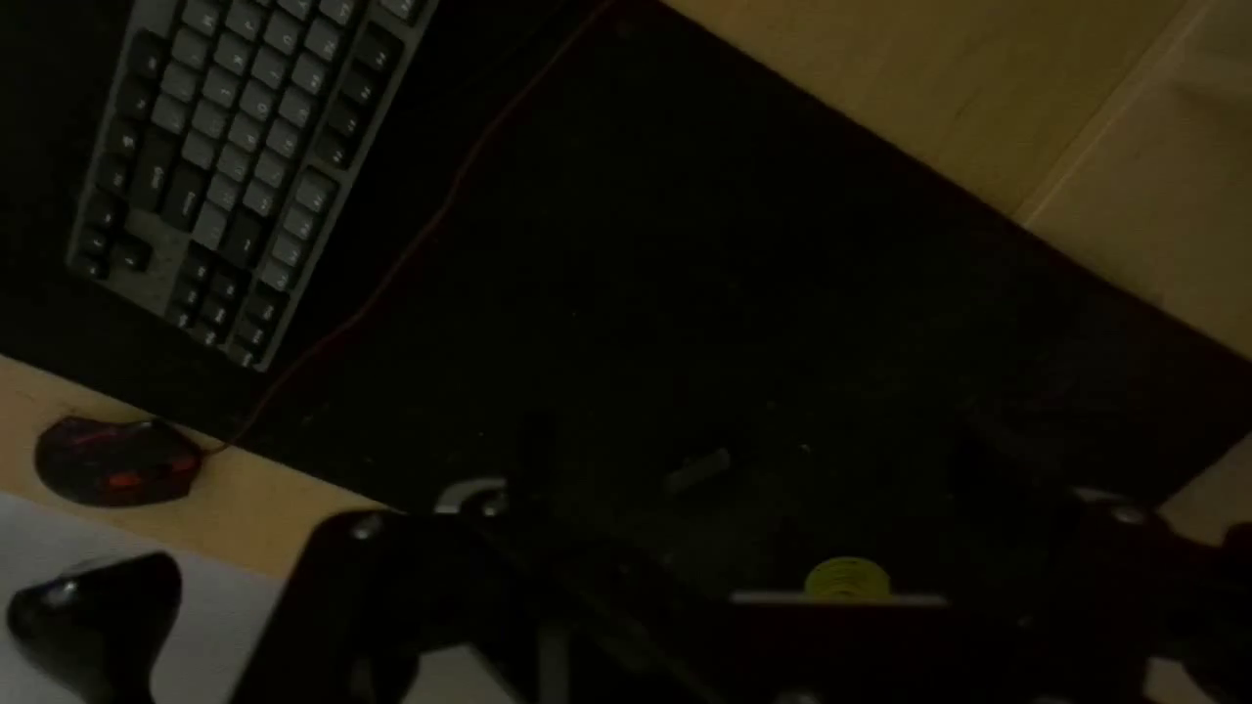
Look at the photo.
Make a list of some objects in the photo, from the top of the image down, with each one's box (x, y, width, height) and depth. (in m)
- mechanical keyboard: [67, 0, 369, 371]; 0.380 m
- black desk mat: [0, 0, 1252, 584]; 0.466 m
- black computer mouse: [34, 417, 169, 89]; 0.492 m

